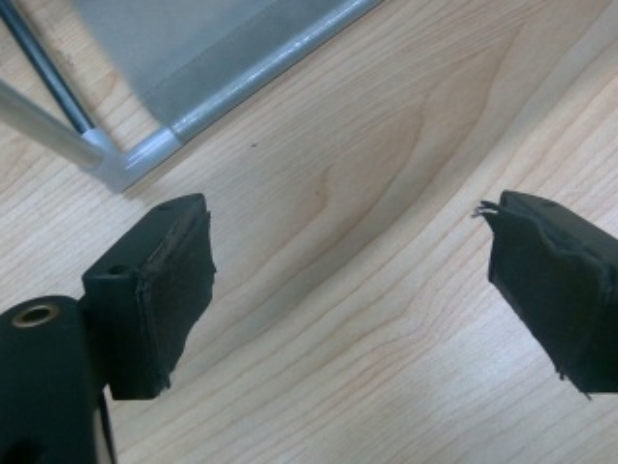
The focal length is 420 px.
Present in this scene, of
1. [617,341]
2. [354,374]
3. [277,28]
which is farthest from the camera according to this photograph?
[277,28]

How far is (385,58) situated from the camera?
0.185 m

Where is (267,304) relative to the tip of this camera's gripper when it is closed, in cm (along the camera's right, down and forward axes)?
(-2.5, 3.4, 6.4)

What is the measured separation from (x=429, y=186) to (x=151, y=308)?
0.130m

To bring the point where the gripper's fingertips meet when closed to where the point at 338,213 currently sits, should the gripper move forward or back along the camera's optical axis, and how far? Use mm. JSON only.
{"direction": "forward", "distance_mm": 68}

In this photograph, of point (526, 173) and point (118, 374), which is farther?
point (526, 173)

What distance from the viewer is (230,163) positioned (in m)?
0.182

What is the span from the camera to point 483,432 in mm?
157

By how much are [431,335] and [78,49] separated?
0.202 metres

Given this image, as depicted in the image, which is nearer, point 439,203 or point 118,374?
point 118,374

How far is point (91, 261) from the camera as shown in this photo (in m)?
0.180

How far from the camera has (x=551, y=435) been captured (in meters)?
0.154

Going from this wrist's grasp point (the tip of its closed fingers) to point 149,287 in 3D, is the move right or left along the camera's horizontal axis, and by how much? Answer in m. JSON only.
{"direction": "left", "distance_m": 0.036}

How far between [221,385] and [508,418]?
11.2 centimetres

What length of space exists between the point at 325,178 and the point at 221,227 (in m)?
0.048

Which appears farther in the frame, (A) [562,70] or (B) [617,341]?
(A) [562,70]

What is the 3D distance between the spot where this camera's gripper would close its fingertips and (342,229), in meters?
0.067

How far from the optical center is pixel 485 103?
0.583 feet

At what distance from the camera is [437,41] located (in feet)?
0.603

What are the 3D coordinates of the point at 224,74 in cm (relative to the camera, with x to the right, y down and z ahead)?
(-3.6, -6.9, 18.4)

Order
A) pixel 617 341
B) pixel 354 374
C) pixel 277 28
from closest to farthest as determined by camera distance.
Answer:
pixel 617 341
pixel 354 374
pixel 277 28

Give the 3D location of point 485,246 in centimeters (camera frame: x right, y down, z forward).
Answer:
(7.2, 0.6, 16.8)

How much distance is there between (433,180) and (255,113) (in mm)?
82

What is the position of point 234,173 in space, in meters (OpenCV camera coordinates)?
(-0.032, -0.025, 0.181)

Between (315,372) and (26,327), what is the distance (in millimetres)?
115

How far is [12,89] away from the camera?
0.115 m

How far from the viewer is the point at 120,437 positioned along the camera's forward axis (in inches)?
6.59
